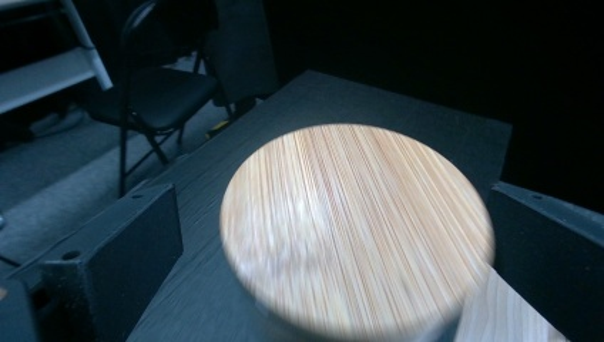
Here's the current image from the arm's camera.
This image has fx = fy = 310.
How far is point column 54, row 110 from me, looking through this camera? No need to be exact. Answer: I'd estimate 167 cm.
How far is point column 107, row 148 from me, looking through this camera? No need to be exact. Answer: I'd estimate 149 cm.
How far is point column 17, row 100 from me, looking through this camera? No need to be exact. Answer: I'd estimate 131 cm.
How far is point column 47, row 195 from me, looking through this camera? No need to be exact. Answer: I'd estimate 126 cm.
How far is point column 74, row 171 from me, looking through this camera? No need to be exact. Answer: I'd estimate 137 cm.
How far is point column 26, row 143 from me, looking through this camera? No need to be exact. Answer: I'd estimate 153 cm.
